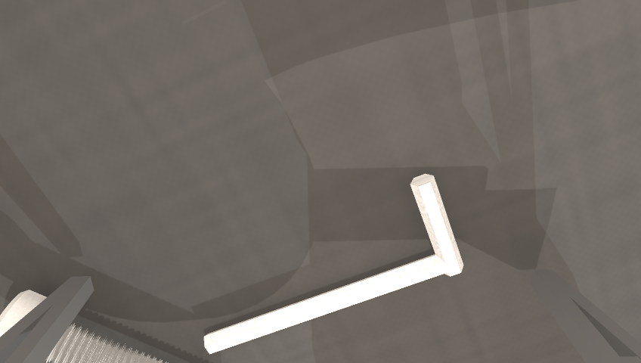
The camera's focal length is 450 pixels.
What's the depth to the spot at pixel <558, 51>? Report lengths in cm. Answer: 8.9 centimeters
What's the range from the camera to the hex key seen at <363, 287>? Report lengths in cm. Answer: 10.7 centimeters
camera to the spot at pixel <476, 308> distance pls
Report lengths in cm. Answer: 11.5 centimeters
